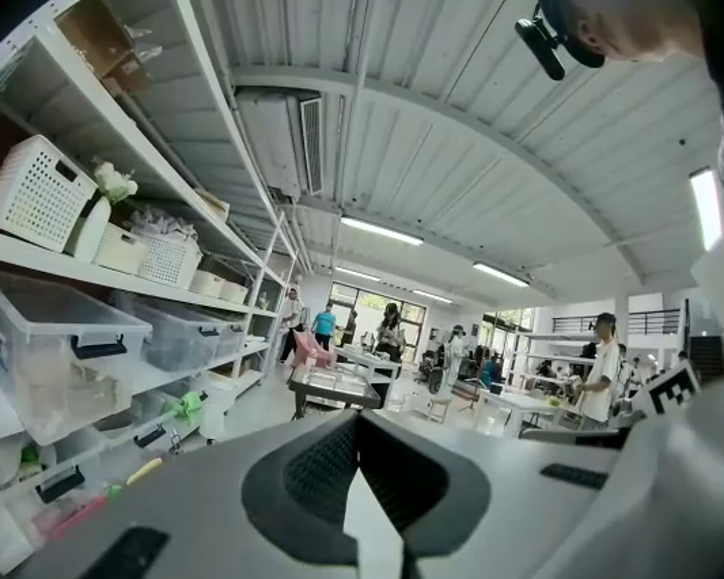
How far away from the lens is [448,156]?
182.5 centimetres

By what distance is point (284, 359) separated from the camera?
12.979ft

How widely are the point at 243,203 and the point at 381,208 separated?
2.014m

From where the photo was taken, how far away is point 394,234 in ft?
9.379

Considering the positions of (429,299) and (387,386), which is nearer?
(387,386)

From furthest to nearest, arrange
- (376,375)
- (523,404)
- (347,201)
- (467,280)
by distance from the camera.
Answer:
(467,280) → (347,201) → (376,375) → (523,404)

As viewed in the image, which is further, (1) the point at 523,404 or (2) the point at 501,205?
(2) the point at 501,205

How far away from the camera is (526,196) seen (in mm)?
1895

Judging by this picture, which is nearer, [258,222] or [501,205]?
[258,222]

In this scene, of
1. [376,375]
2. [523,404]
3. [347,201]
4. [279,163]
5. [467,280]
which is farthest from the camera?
[467,280]

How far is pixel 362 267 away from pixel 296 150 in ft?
10.621

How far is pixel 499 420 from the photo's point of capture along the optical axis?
3.068m

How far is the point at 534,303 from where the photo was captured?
4191 mm

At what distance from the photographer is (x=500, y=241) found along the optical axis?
112.64 inches

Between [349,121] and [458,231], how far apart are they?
88.76 inches

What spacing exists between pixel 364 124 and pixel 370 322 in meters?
3.992

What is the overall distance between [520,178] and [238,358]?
3.265m

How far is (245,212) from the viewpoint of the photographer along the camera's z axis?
171.7cm

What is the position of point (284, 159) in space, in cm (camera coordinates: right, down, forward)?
(-78.6, -137.5, 189.0)

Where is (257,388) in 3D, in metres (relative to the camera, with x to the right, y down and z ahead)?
(-1.348, 1.256, 2.251)

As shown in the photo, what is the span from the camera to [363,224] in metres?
2.813

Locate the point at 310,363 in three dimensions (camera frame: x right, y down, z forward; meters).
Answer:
(-0.344, 0.494, 1.277)

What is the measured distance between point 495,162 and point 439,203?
0.929 m
